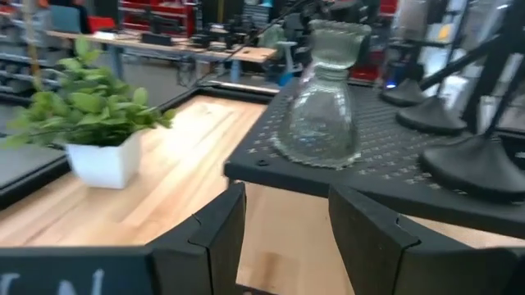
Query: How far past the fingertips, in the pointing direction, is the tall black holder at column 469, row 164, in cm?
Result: 7.2
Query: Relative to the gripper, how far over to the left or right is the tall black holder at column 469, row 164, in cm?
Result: right: 13.2
